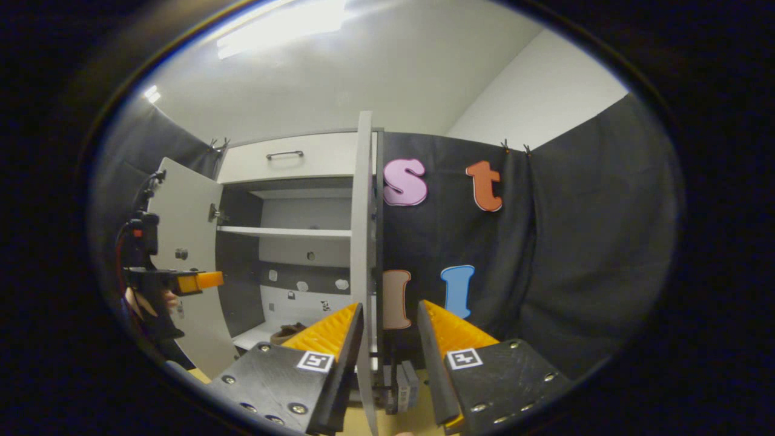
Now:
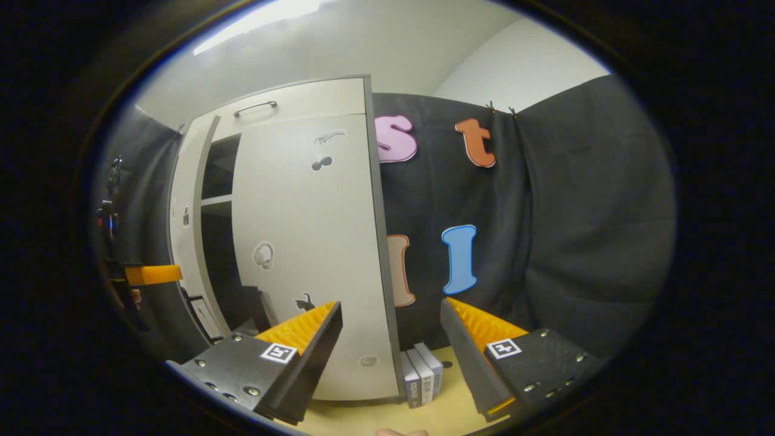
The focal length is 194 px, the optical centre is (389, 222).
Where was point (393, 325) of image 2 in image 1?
[377, 343]
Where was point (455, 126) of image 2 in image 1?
[466, 169]
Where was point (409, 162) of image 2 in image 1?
[419, 206]
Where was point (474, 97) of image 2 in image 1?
[490, 133]
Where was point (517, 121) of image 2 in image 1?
[530, 160]
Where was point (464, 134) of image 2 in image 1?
[474, 178]
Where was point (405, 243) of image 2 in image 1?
[407, 277]
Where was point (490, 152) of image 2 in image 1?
[498, 195]
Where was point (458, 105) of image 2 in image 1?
[472, 145]
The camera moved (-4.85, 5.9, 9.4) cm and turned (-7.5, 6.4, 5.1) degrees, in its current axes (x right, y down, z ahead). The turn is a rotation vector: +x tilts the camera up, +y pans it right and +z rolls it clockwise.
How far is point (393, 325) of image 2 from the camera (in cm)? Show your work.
In image 1: (377, 343)
Lens distortion: too large to triangulate
Depth by eye ≈ 27.9 cm
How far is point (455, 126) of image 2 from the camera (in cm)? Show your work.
In image 1: (466, 169)
Lens distortion: too large to triangulate
Depth by eye ≈ 68.5 cm
